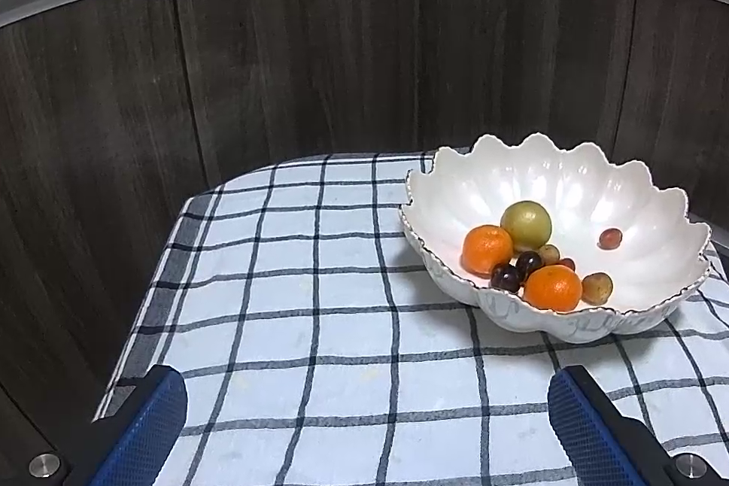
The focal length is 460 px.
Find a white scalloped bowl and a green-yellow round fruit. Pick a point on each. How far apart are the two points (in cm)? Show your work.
White scalloped bowl: pixel (629, 218), depth ~ 42.7 cm
Green-yellow round fruit: pixel (527, 222), depth ~ 39.4 cm
Offset in the image plane ~ 13.2 cm
Depth offset = 42.7 - 39.4 = 3.3 cm
Total distance = sqrt(offset in the image plane**2 + depth offset**2) = sqrt(13.2**2 + 3.3**2) = 13.6 cm
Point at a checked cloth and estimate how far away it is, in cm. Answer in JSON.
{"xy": [341, 369], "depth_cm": 32.7}
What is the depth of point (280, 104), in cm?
64.5
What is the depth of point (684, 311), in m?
0.341
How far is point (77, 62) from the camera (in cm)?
41.3
